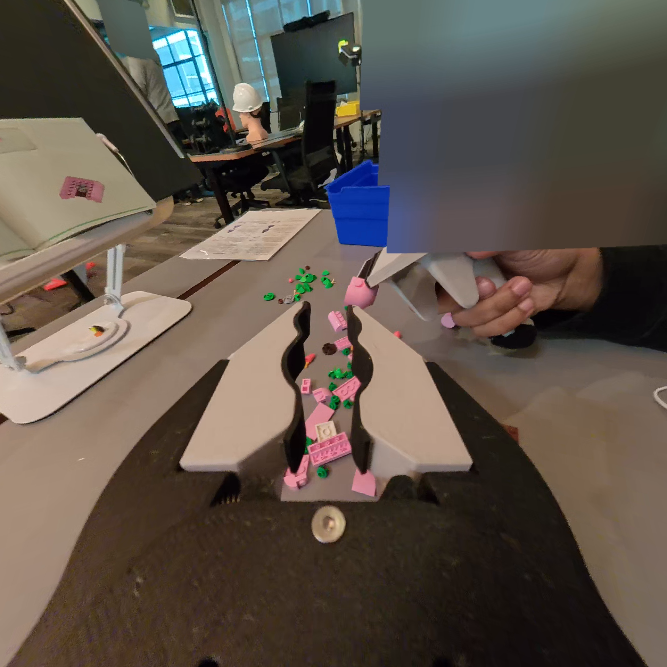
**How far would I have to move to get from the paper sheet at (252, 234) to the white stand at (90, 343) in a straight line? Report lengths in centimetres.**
Roughly 38.0 cm.

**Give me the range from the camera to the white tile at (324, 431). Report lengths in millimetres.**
Roughly 234 mm.

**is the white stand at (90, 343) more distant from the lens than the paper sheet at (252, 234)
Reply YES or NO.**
NO.

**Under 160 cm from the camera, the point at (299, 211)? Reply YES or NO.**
YES.

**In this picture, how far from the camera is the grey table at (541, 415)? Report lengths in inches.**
Roughly 8.9 in.

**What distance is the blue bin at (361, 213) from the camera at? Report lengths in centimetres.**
Roughly 46.9 cm.

